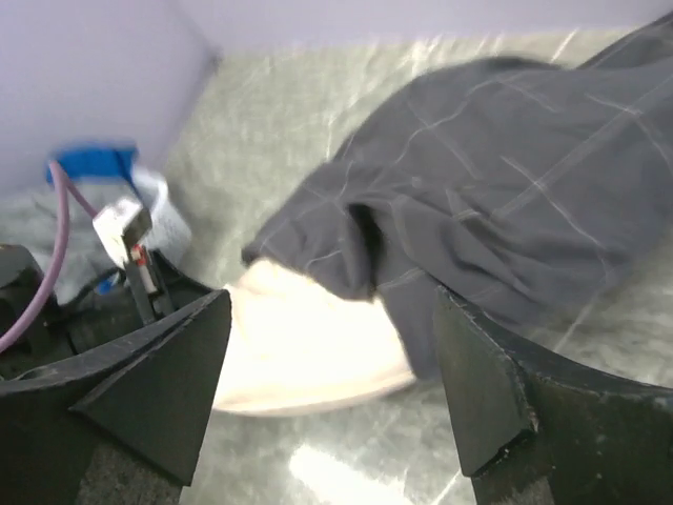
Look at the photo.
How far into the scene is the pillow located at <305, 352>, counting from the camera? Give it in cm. The range from the camera to the pillow located at <305, 352> is 28.2 centimetres.
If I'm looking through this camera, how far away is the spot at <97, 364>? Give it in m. The camera sees the spot at <97, 364> at a depth of 0.081 metres.
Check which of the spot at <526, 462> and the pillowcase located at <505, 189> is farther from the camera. Depth comparison of the spot at <526, 462> and the pillowcase located at <505, 189>: the farther is the pillowcase located at <505, 189>.
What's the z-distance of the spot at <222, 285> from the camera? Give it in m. Measured from the camera, the spot at <222, 285> is 0.580 metres away.
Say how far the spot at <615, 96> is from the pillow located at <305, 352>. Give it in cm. The Euclidean distance from the spot at <615, 96> to the pillow located at <305, 352> measures 29.8 centimetres.
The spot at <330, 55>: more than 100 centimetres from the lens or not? No.
